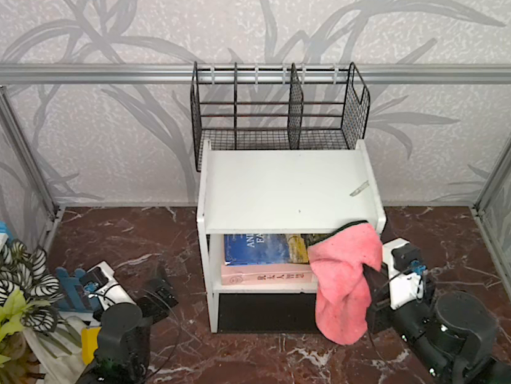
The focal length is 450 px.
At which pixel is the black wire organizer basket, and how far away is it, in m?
(327, 104), 1.048 m
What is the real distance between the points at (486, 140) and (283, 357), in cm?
73.8
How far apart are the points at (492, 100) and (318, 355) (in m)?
0.702
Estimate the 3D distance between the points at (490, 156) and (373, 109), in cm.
35.7
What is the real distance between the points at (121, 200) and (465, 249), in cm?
92.4
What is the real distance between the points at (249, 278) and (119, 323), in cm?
28.1
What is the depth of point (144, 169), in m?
1.183
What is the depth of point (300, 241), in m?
0.861
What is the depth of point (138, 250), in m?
1.143
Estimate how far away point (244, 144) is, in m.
1.108
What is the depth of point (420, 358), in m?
0.598
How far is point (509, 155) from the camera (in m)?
1.117
